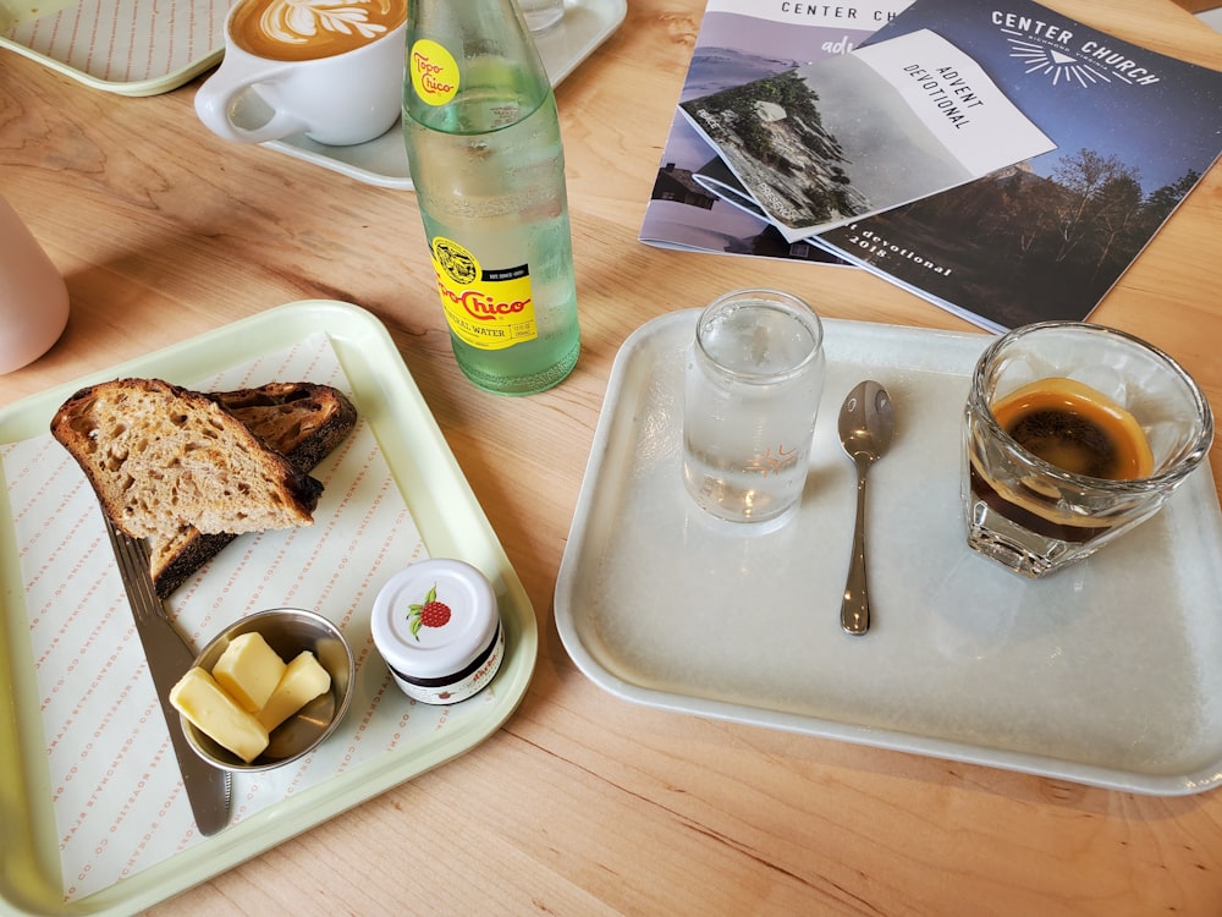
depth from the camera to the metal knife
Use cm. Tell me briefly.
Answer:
Close to 48.5 centimeters.
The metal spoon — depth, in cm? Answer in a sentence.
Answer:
I'd estimate 53.0 centimeters.
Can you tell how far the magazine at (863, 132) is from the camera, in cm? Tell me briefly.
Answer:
Roughly 65.6 centimeters from the viewpoint.
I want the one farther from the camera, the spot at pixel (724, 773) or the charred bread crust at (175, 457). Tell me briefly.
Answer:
Farther: the charred bread crust at (175, 457)
